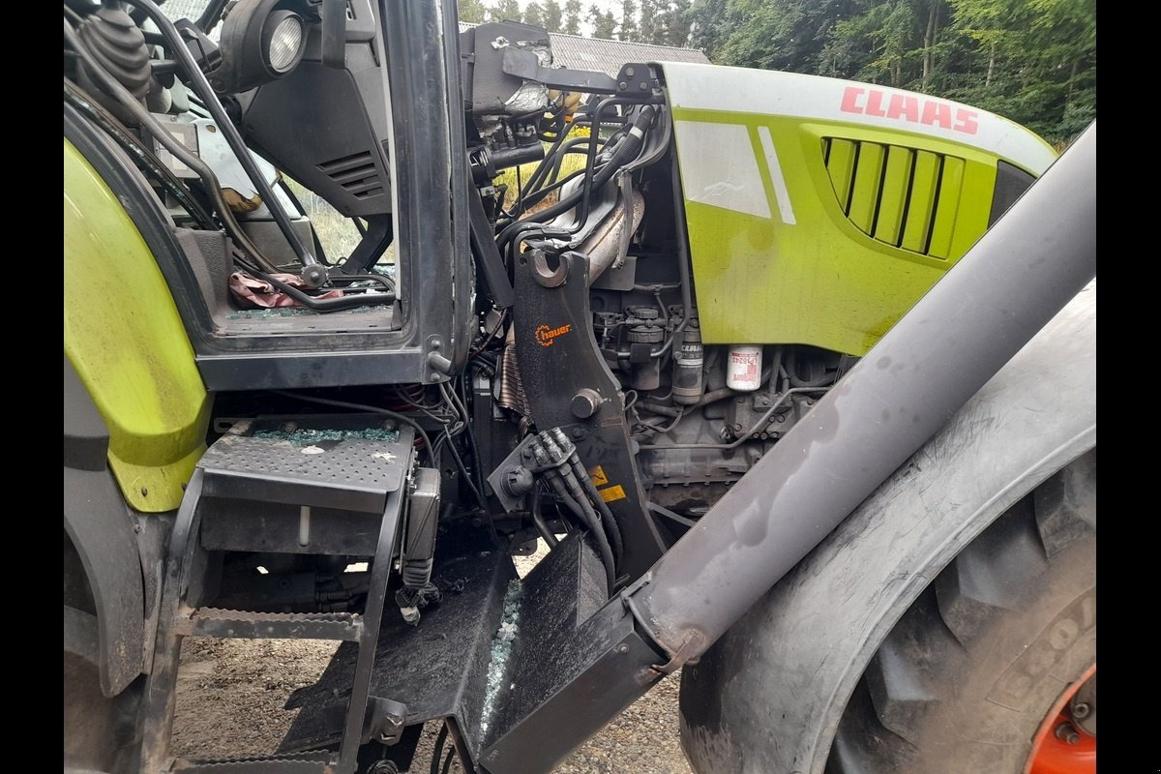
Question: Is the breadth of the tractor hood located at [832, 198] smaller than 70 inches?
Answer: Yes.

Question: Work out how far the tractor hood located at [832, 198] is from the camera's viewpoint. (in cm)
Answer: 252.6 centimeters.

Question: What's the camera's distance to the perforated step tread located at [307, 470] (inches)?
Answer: 68.0 inches.

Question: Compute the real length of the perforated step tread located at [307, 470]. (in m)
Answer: 0.431 meters.

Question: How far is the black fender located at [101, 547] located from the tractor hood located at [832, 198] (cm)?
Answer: 212.0 centimeters.

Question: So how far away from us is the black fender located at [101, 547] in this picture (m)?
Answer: 1.527 meters.

